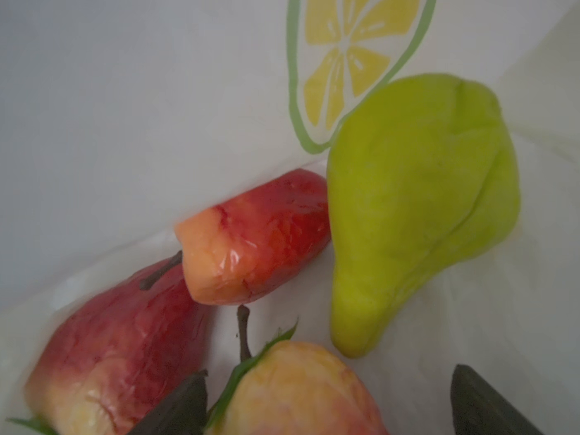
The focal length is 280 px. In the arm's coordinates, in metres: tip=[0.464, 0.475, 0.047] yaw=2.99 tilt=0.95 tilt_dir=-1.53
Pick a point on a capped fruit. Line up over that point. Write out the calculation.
Capped fruit: at (297, 409)
Going straight down, the gripper lands at: (295, 377)
Error right in the image ≈ 0.005 m
Error up in the image ≈ -0.006 m
Image right, in the arm's axes = (cos(yaw), sin(yaw)) = (cos(2.99), sin(2.99)) = (-0.989, 0.151)
Image up, in the arm's axes = (-sin(yaw), cos(yaw)) = (-0.151, -0.989)
Move = error right × image right + error up × image up = 0.005 × (-0.989, 0.151) + (-0.006) × (-0.151, -0.989) = (-0.004, 0.007) m
Target = tip + move = (0.464, 0.475) + (-0.004, 0.007) = (0.460, 0.482) m
Length of the move = √((-0.004)² + 0.007²) = 0.008 m
Lined up to begin with (within 0.02 m)? 0.008 < 0.02, so yes
